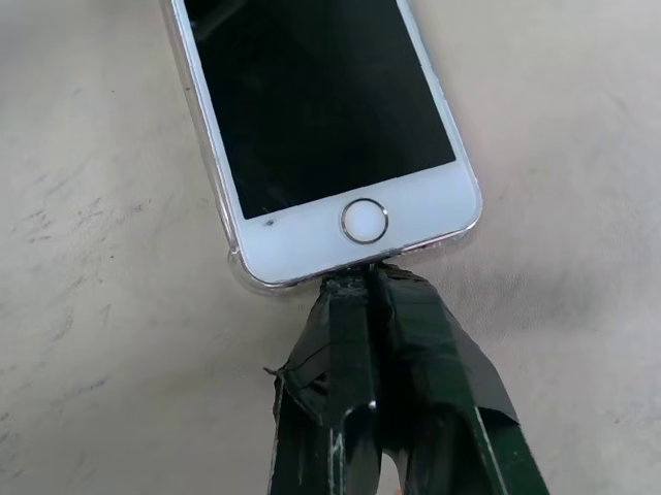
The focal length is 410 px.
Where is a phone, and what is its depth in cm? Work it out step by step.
Location: (338, 165)
Endpoints: (202, 150), (438, 81)
Size in pixels = √((438 − 202)² + (150 − 81)²) = 246 px
Physical size ≈ 6.3 cm
Depth = focal length × physical size ÷ size in pixels = 410 × 6.3 ÷ 246 = 10.5 cm
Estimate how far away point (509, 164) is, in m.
0.11
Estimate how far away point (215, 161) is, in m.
0.09
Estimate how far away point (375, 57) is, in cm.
10.3
